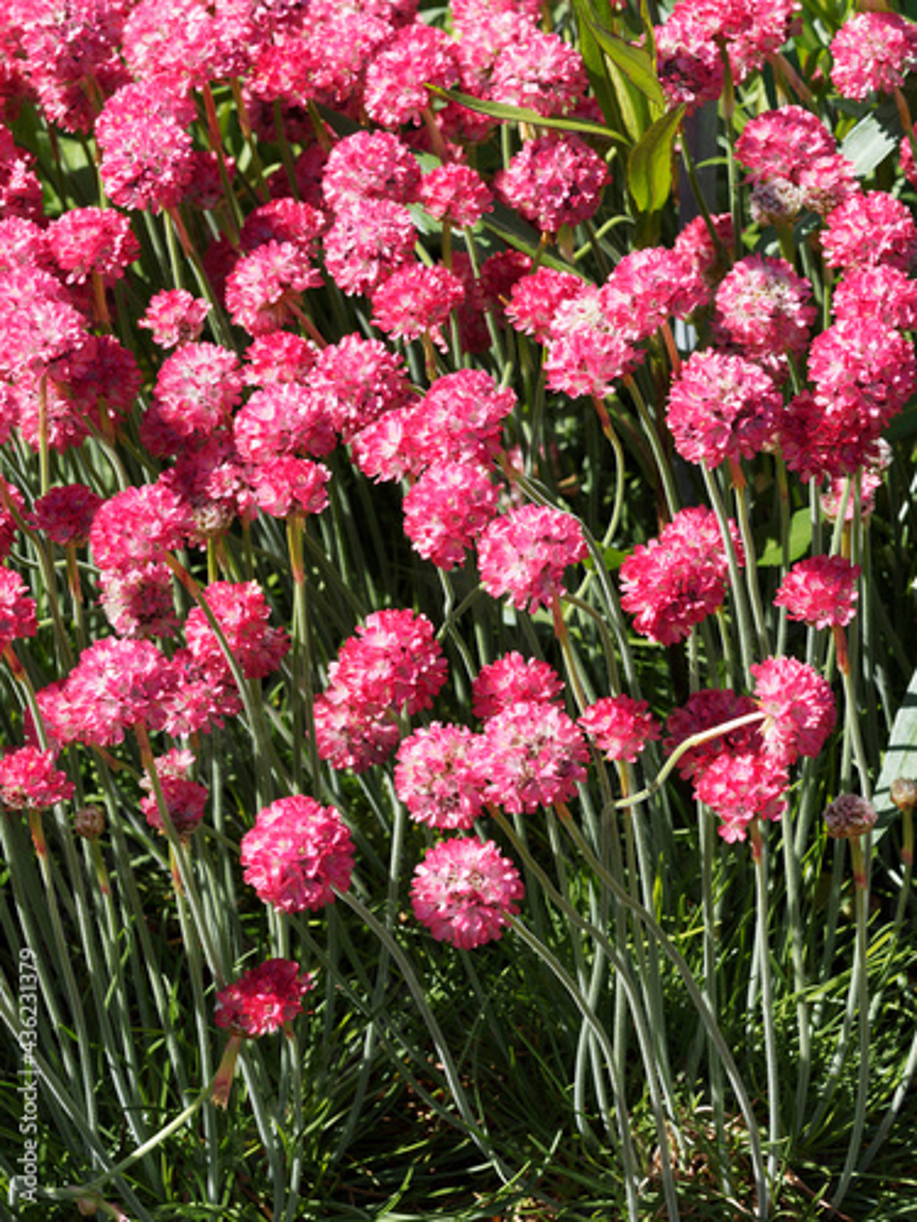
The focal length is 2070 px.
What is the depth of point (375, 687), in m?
0.428
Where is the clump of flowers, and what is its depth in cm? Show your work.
Pixel: (297, 854)
Endpoints: (294, 910), (301, 797)
Apparent span = sqrt((301 - 294)**2 + (910 - 797)**2) = 113 px
True span ~ 2.2 cm
Depth = focal length * true span / apparent span = 2070 * 2.2 / 113 = 40.3 cm
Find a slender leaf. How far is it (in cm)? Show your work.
Pixel: (654, 162)
Endpoints: (641, 211), (678, 106)
Apparent span = sqrt((678 - 641)**2 + (211 - 106)**2) = 111 px
True span ~ 3.0 cm
Depth = focal length * true span / apparent span = 2070 * 3.0 / 111 = 55.9 cm
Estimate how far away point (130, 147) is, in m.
0.519
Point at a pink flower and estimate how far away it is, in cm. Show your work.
Pixel: (678, 578)
Endpoints: (641, 631), (715, 516)
Apparent span = sqrt((715 - 641)**2 + (631 - 516)**2) = 137 px
True span ~ 2.9 cm
Depth = focal length * true span / apparent span = 2070 * 2.9 / 137 = 43.8 cm
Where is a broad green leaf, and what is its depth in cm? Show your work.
Pixel: (526, 116)
Endpoints: (431, 91), (627, 140)
Apparent span = sqrt((627 - 431)**2 + (140 - 91)**2) = 202 px
True span ~ 5.0 cm
Depth = focal length * true span / apparent span = 2070 * 5.0 / 202 = 51.2 cm
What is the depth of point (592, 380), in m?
0.451
